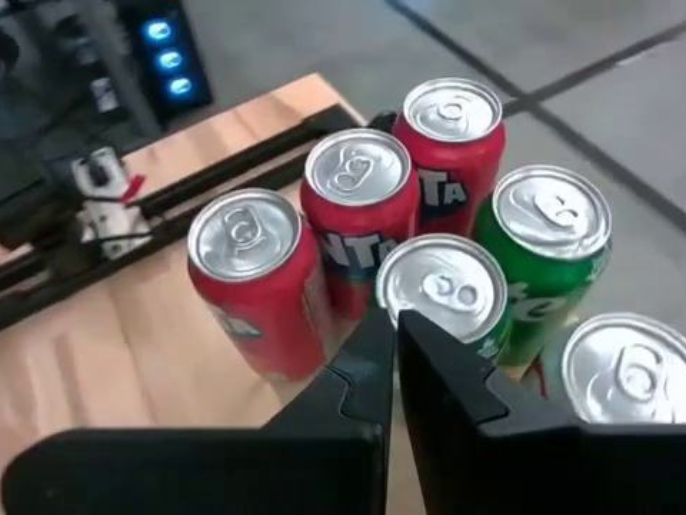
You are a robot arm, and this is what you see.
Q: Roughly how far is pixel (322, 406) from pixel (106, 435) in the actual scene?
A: 1.2 inches
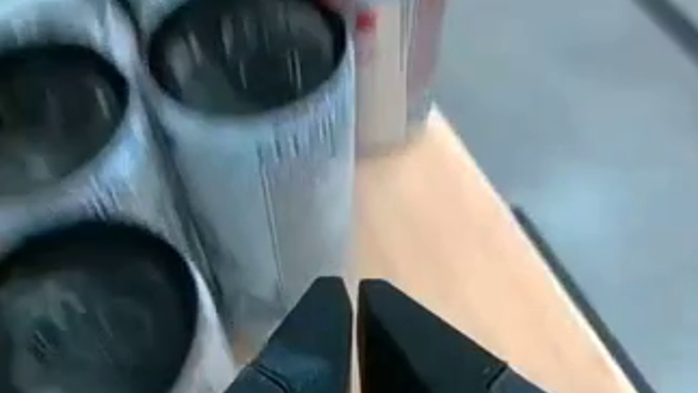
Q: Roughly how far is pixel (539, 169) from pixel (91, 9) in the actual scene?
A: 54.4 inches
